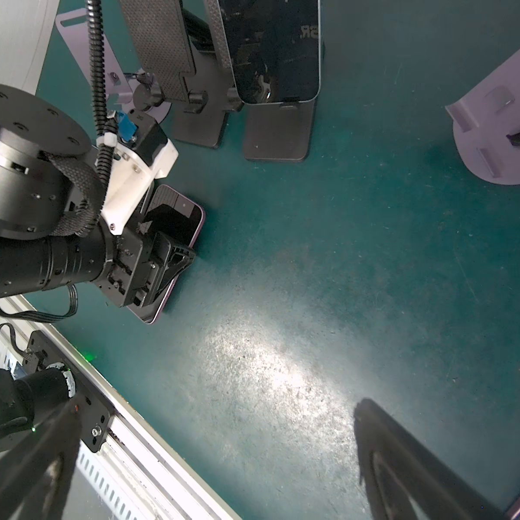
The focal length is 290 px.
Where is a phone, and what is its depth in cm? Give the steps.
Position in the image: (273, 29)
Edge pixels: (229, 52), (320, 48)
Apparent span = √((320 − 229)² + (52 − 48)²) = 91 px
Real span ≈ 6.8 cm
Depth = focal length × real span ÷ apparent span = 290 × 6.8 ÷ 91 = 21.7 cm
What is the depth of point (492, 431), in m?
0.223
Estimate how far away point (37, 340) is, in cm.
46.9
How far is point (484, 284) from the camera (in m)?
0.228
